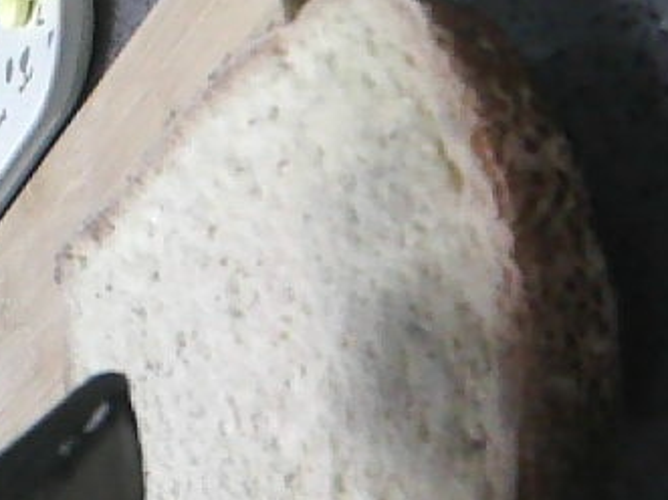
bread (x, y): (342, 347)
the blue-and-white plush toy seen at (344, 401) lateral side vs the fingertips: Blue-and-white plush toy not found.
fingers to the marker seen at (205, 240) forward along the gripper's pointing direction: Not in view.
